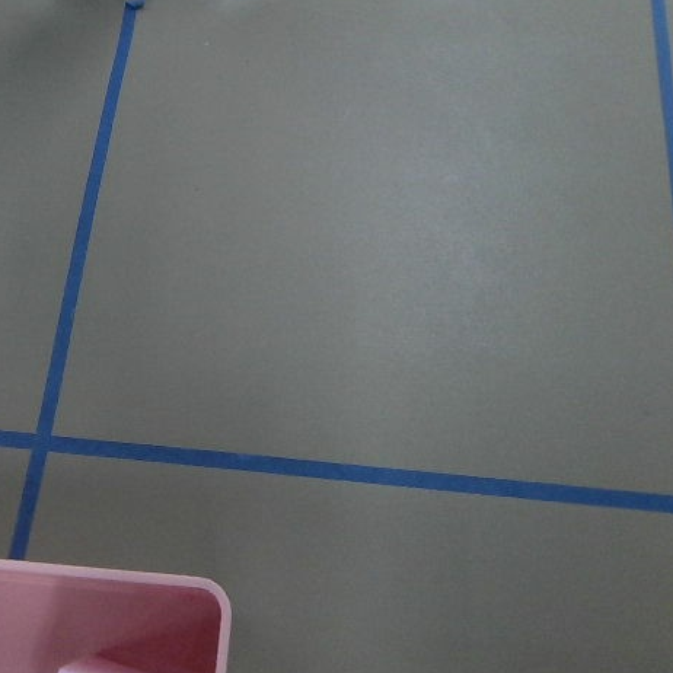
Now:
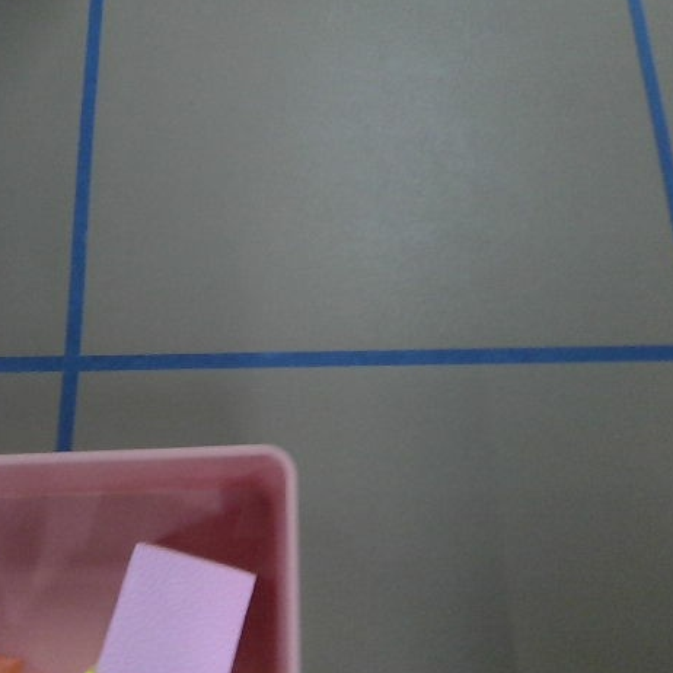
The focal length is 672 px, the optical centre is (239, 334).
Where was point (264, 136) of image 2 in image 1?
[265, 227]
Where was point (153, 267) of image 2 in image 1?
[135, 352]
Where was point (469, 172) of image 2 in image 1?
[472, 288]
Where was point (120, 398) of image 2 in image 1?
[83, 485]
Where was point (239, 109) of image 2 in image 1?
[244, 197]
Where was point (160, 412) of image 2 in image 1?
[121, 506]
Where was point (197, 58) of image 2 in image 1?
[209, 140]
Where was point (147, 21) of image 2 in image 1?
[166, 96]
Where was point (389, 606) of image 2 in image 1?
out of view
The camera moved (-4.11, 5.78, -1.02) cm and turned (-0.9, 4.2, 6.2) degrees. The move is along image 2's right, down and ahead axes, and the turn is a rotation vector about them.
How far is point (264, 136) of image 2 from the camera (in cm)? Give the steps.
Same point in image 1: (265, 227)
Lens distortion: small
Corrected for the turn = (265, 227) rotated by (0.9, -4.2, -6.2) degrees = (203, 217)
Disparity in y = 217 - 136 = 81 px
Pixels from centre = 217 - 334 = -117 px
Depth = (focal length * move down - pixels from centre * move ahead) / disparity = (672 * 5.78 - (-117) * (-1.02)) / 81 = (3884.16 - 119.34) / 81 = 3764.82 / 81 = 46.5 cm
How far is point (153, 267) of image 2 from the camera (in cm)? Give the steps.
Same point in image 1: (135, 352)
Lens distortion: small
Corrected for the turn = (135, 352) rotated by (0.9, -4.2, -6.2) degrees = (86, 356)
Disparity in y = 356 - 267 = 89 px
Pixels from centre = 356 - 334 = 22 px
Depth = (focal length * move down - pixels from centre * move ahead) / disparity = (672 * 5.78 - 22 * (-1.02)) / 89 = (3884.16 - (-22.44)) / 89 = 3906.6 / 89 = 43.9 cm
